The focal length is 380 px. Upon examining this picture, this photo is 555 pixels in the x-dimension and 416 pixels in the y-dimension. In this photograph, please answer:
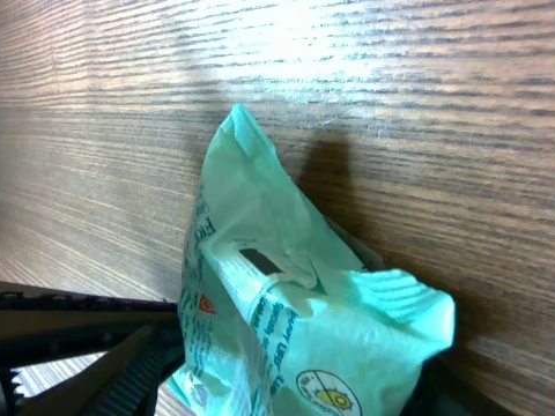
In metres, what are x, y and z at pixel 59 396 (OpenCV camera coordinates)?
(-0.035, 0.030, 0.059)

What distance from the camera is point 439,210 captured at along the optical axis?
3.46 inches

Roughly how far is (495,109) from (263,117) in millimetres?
63

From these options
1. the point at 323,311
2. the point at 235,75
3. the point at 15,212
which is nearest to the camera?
the point at 323,311

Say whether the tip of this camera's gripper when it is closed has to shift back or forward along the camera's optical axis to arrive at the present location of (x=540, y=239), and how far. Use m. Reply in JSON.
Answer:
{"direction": "back", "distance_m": 0.018}

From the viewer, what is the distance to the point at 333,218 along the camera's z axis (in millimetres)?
106

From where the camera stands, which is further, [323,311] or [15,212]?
[15,212]

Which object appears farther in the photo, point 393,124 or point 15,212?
point 15,212

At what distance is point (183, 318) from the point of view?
114 mm

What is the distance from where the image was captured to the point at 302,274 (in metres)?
0.082

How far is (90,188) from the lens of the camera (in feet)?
0.635

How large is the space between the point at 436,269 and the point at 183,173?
0.096 meters

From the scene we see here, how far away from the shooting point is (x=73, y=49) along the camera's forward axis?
7.30 inches

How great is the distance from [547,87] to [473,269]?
1.58 inches

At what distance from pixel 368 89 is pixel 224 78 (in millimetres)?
52

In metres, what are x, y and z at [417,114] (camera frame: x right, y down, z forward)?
(0.033, -0.022, 0.088)

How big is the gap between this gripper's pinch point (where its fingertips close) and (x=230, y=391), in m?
0.021

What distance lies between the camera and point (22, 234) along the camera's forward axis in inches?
10.66

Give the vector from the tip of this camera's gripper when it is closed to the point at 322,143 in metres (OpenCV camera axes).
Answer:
(0.014, -0.052, 0.010)

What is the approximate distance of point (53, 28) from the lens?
0.642 ft

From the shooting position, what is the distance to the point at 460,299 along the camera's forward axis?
0.288 feet

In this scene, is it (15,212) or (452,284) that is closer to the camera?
(452,284)

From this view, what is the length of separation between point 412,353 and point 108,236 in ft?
0.538

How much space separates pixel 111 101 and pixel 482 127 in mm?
152

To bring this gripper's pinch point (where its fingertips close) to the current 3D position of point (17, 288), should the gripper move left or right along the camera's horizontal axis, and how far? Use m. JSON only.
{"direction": "left", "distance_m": 0.082}

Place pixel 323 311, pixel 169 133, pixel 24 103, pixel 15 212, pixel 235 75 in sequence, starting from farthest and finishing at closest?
pixel 15 212
pixel 24 103
pixel 169 133
pixel 235 75
pixel 323 311

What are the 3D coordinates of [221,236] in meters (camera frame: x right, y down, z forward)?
(-0.013, 0.007, 0.090)
